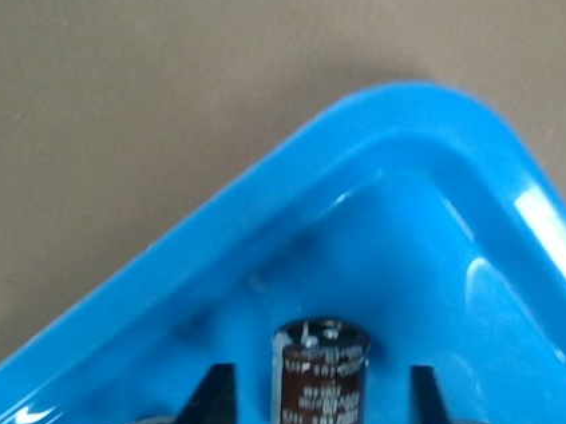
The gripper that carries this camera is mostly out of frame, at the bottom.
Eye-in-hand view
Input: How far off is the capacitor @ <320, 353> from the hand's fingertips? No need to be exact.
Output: 4 centimeters
